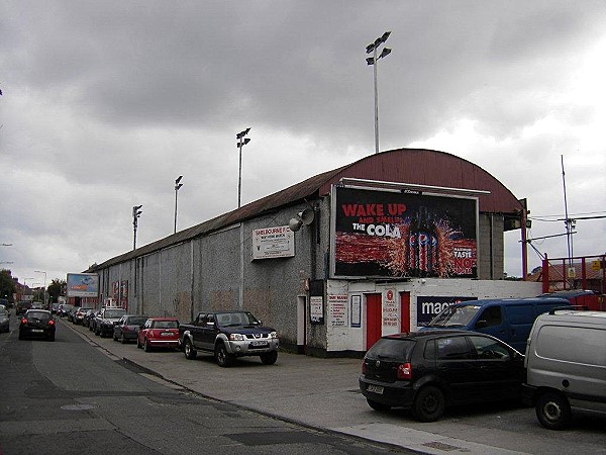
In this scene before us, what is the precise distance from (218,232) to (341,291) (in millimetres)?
14365

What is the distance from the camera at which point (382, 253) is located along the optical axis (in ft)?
81.6

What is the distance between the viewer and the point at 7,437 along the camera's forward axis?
9.14 m

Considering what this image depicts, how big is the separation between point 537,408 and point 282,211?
18.8 meters

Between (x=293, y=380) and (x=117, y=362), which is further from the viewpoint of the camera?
(x=117, y=362)

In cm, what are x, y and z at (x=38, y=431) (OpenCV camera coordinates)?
(-391, 301, 962)

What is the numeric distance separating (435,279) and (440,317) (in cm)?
681

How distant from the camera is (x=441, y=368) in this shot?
11.1m

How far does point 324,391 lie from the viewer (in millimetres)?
14906

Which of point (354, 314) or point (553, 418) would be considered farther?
point (354, 314)

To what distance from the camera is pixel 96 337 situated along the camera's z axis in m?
39.6

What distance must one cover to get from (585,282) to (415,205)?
273 inches

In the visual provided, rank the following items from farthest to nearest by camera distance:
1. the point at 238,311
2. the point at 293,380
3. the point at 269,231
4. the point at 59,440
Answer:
the point at 269,231
the point at 238,311
the point at 293,380
the point at 59,440

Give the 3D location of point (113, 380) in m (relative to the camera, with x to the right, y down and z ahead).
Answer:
(-4.90, 3.96, 16.83)

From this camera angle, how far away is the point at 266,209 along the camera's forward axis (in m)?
29.4

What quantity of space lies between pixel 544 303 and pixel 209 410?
8.15 meters

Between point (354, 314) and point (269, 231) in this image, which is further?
point (269, 231)

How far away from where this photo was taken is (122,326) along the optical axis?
33031 millimetres

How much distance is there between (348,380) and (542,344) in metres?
7.41

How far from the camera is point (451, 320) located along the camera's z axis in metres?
15.1

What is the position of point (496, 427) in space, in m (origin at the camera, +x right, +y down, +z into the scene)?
(3.10, 3.20, 10.41)

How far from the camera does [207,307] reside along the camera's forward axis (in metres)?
38.0

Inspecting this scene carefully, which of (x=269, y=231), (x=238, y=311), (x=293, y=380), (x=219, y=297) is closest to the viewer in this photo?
(x=293, y=380)
